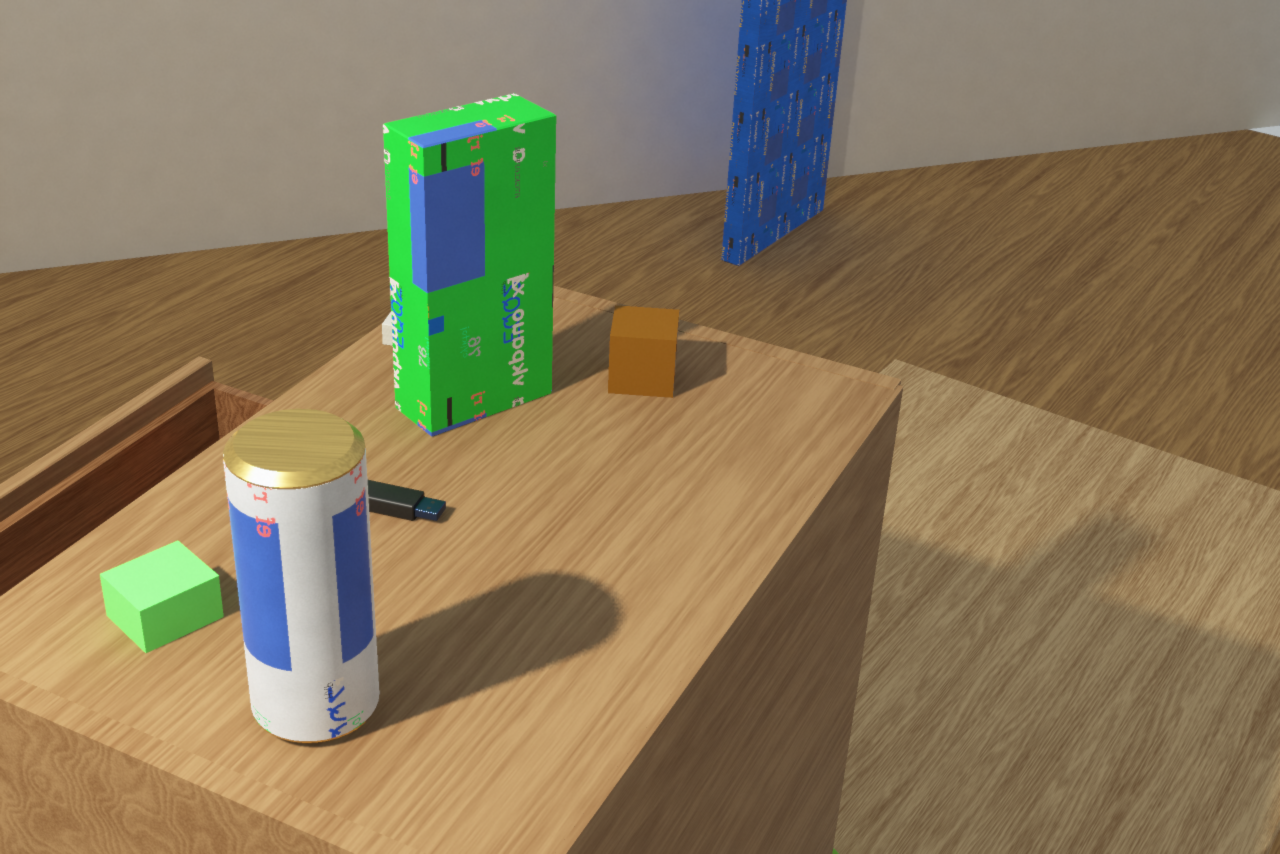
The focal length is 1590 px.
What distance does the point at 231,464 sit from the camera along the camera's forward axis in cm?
59.3

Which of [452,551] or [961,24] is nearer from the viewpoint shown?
[452,551]

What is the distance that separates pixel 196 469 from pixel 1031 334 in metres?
3.12

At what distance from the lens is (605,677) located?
69.9 centimetres

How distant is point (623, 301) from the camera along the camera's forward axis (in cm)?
377.0

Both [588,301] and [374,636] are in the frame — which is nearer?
[374,636]

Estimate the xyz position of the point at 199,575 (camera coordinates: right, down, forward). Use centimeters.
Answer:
(-19.6, 6.6, 70.9)

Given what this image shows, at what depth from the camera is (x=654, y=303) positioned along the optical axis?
12.363ft

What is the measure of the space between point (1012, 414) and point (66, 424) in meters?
2.03

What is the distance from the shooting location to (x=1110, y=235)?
4213mm

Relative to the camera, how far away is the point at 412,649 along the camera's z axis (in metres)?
0.71

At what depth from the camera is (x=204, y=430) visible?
3.821 feet

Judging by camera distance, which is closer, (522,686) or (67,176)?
(522,686)

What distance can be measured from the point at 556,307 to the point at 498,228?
172 mm

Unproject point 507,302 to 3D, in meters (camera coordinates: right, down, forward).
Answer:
(-0.071, -0.066, 0.850)

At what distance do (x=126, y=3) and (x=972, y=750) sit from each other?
9.245 feet

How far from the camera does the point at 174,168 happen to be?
3.77 meters

